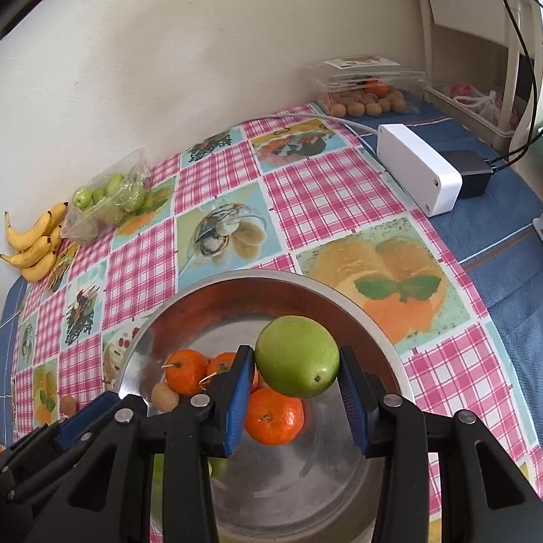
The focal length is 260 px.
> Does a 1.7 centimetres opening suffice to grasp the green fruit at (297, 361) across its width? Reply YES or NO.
NO
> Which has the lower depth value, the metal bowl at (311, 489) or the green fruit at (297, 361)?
green fruit
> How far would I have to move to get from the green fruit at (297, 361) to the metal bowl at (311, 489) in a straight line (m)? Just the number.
0.119
